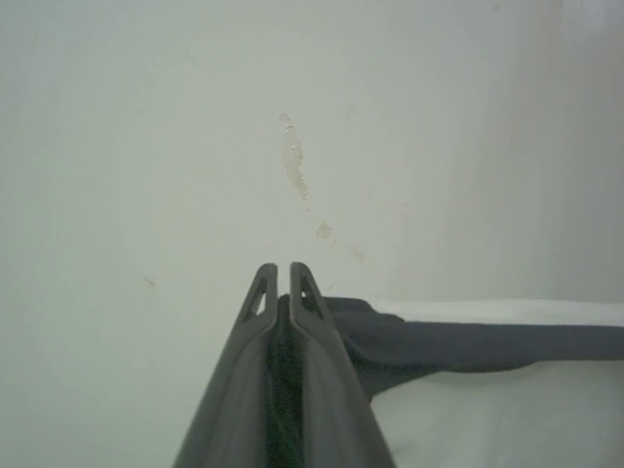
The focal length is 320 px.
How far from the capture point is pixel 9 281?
0.915 feet

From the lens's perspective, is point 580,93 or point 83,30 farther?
point 580,93

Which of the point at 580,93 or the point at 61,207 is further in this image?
the point at 580,93

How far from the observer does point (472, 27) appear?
0.410 metres

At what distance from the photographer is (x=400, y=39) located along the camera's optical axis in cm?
39.5

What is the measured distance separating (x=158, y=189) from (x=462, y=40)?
41.6 cm

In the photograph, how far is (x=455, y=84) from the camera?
0.414 metres

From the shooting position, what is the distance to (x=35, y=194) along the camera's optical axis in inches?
11.25

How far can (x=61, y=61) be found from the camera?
29.3cm

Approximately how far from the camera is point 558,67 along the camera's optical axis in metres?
0.432

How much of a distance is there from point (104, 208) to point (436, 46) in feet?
1.429

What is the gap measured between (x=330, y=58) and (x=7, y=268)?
403 mm

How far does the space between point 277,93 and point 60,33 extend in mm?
229

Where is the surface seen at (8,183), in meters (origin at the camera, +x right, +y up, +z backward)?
(-0.283, 0.047, -0.272)

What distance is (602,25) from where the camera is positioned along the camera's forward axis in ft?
1.444

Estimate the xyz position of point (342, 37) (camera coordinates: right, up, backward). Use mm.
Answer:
(36, 235, -378)

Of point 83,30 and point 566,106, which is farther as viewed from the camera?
point 566,106
